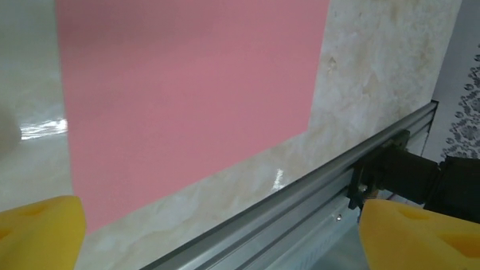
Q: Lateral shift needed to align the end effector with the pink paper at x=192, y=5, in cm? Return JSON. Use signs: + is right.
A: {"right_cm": -1.5}
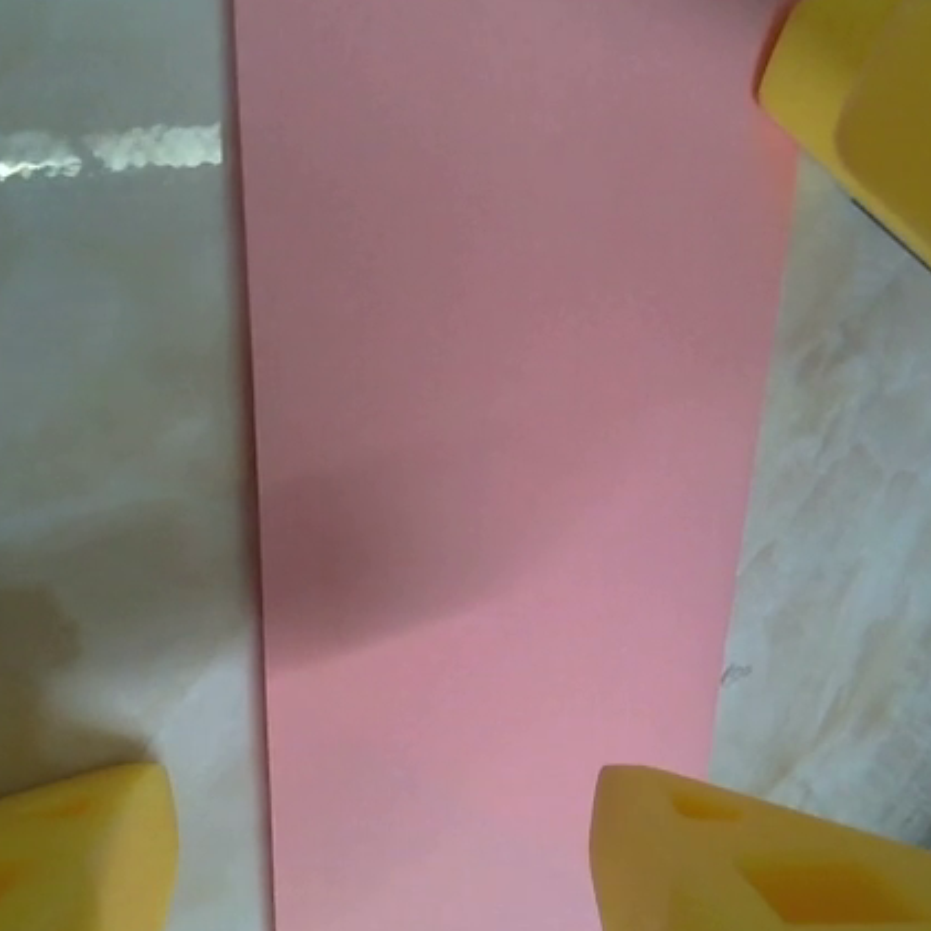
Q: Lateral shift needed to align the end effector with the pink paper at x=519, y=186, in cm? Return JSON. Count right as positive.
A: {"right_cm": 1.5}
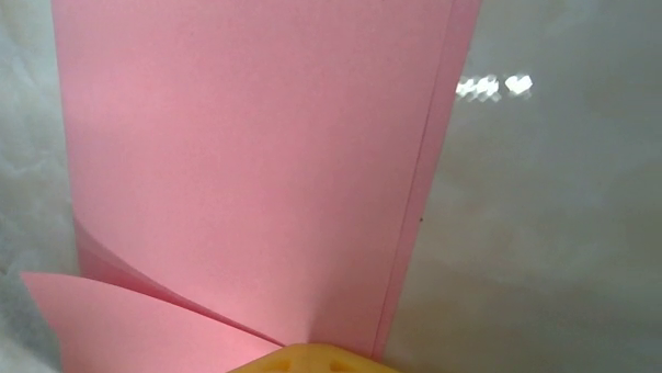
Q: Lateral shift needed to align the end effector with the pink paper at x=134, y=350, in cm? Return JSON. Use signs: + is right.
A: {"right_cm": -5.4}
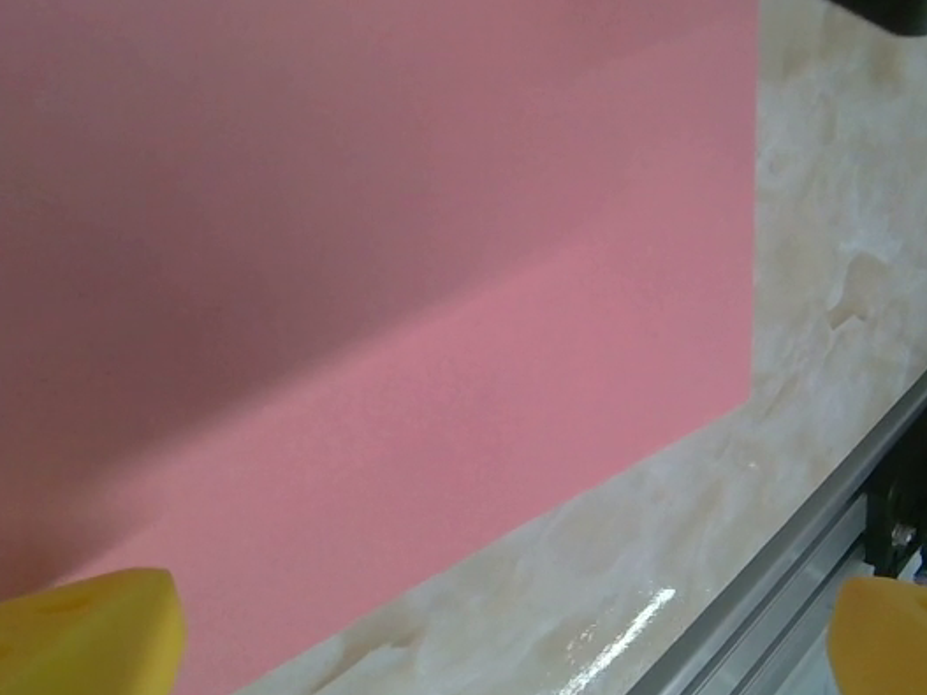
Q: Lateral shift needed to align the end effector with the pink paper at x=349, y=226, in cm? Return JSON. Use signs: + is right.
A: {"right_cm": -2.7}
